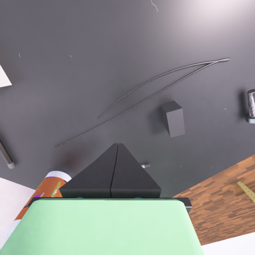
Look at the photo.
The distance separating the bolt @ 251,107 from the fingertips is 8.1in.
Before approaching the block @ 173,118, the arm must first move 2.9in to the right and 0.8in up.
Projected onto the approach axis, the distance from the fingertips to the block @ 173,118 comes to 1.3in.
